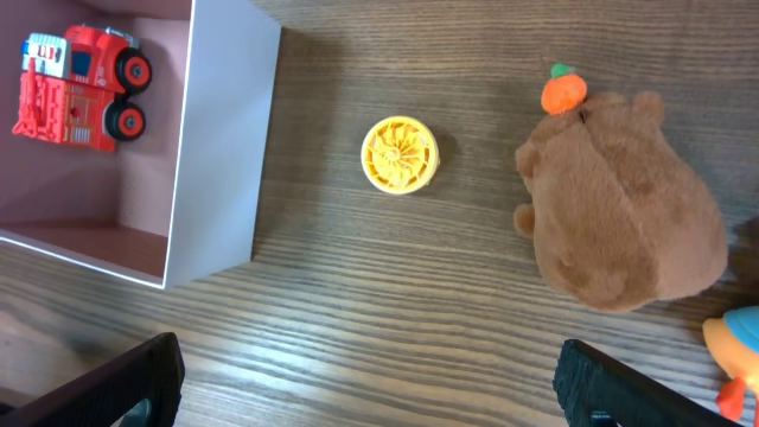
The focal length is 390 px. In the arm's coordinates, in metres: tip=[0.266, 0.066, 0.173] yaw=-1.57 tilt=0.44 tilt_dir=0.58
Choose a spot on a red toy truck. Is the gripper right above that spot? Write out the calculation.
Red toy truck: at (88, 69)
Where the gripper would land: (441, 244)
Gap right in the picture ≈ -0.262 m
Gap up in the picture ≈ 0.128 m
Picture right, in the arm's axes = (cos(yaw), sin(yaw)) = (cos(-1.57), sin(-1.57)) = (0.001, -1.000)
Picture up, in the arm's axes = (-sin(yaw), cos(yaw)) = (1.000, 0.001)
Move = gap right * picture right + gap up * picture up = -0.262 * (0.001, -1.000) + 0.128 * (1.000, 0.001) = (0.128, 0.262) m
New position = tip + move = (0.266, 0.066) + (0.128, 0.262) = (0.394, 0.328) m
Distance to move = sqrt(0.128^2 + 0.262^2) = 0.292 m
Lined up (within 0.02 m)? 0.292 >= 0.02, so no
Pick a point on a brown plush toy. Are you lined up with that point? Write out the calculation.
Brown plush toy: at (620, 220)
Where the gripper would land: (441, 244)
Gap right in the picture ≈ 0.083 m
Gap up in the picture ≈ 0.028 m
Picture right, in the arm's axes = (cos(yaw), sin(yaw)) = (cos(-1.57), sin(-1.57)) = (0.001, -1.000)
Picture up, in the arm's axes = (-sin(yaw), cos(yaw)) = (1.000, 0.001)
Move = gap right * picture right + gap up * picture up = 0.083 * (0.001, -1.000) + 0.028 * (1.000, 0.001) = (0.028, -0.083) m
New position = tip + move = (0.266, 0.066) + (0.028, -0.083) = (0.294, -0.017) m
Distance to move = sqrt(0.028^2 + (-0.083)^2) = 0.088 m
Lined up (within 0.02 m)? 0.088 >= 0.02, so no
